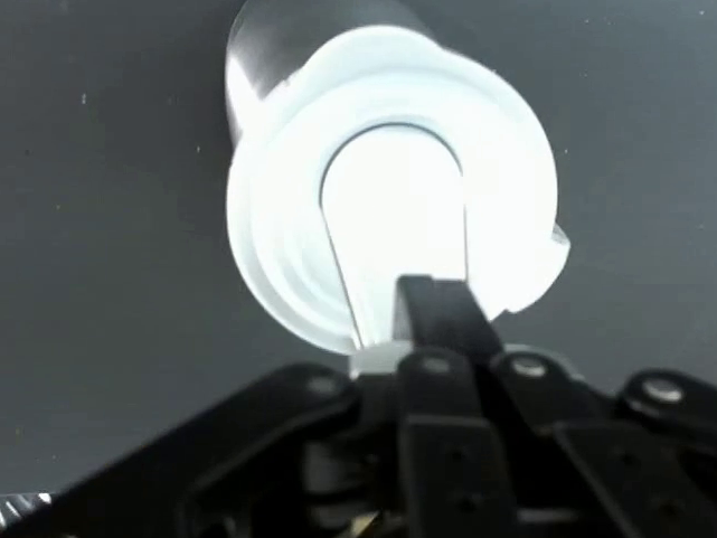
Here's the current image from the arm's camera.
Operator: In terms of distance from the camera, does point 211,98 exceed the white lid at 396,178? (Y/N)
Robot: Y
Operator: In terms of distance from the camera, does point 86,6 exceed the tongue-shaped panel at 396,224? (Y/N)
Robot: Y
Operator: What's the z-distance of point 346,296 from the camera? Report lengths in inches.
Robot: 8.6
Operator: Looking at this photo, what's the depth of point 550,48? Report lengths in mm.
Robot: 444
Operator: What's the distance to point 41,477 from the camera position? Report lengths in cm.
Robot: 51.6
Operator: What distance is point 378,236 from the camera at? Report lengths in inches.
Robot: 8.4
